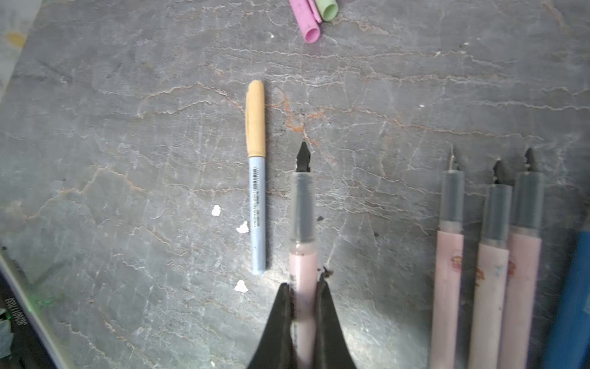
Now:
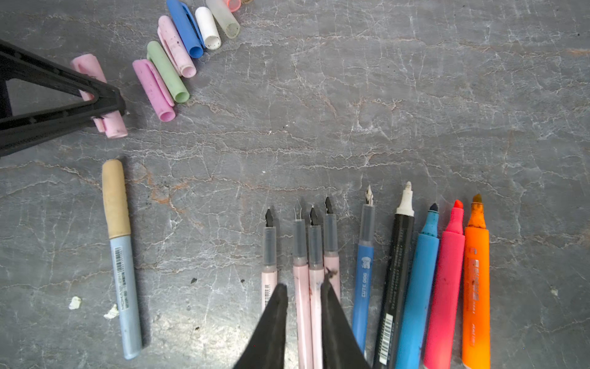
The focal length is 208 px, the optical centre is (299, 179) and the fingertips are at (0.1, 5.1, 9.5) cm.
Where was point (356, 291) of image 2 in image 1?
[565, 300]
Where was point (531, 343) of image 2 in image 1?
out of view
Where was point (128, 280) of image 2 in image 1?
[260, 200]
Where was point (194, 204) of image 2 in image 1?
[329, 136]
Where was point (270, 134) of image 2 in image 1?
[437, 56]
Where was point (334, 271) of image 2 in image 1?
[531, 260]
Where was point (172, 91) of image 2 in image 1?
[321, 5]
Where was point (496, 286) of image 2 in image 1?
out of view
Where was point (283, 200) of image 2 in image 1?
[446, 145]
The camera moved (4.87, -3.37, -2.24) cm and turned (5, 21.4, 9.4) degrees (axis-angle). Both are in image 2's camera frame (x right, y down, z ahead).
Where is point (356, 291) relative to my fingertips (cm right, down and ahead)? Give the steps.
Match in image 1: (565, 300)
Lens distortion: small
Without the rotation = (565, 300) rotated by (-5, -21.4, -9.4) degrees = (439, 256)
Disparity in x = 439 - 356 = 83 px
Pixels from centre = 439 - 299 = 140 px
Depth = (focal length * move right - pixels from centre * move ahead) / disparity = (208 * 4.87 - 140 * (-2.24)) / 83 = (1012.96 - (-313.6)) / 83 = 1326.56 / 83 = 16.0 cm
Right of the camera: about 4.3 cm
Down from the camera: about 8.1 cm
Offset = (right, down, depth) - fingertips = (4.3, 8.1, 16.0) - (0.1, 5.1, 9.5) = (4.2, 3.0, 6.5) cm
Between the fingers? no
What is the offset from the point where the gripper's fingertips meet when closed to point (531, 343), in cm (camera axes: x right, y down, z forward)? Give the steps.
Match in image 1: out of view, so can't triangulate
Depth: about 15.8 cm
Right of the camera: about 17.6 cm
Down from the camera: about 11.7 cm
Offset = (right, down, depth) - fingertips = (17.6, 11.7, 15.8) - (0.1, 5.1, 9.5) = (17.5, 6.6, 6.3) cm
Between the fingers? no
